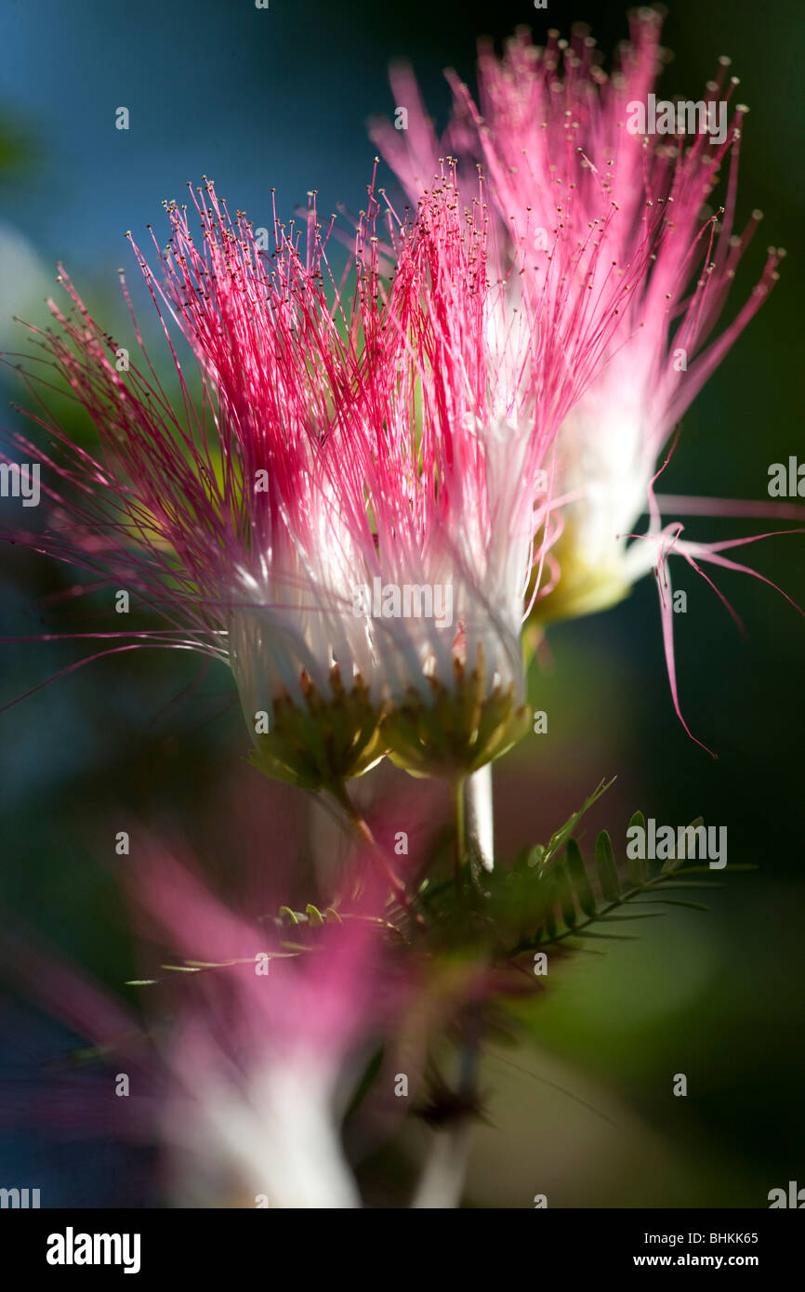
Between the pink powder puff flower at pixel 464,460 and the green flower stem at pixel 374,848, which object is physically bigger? the pink powder puff flower
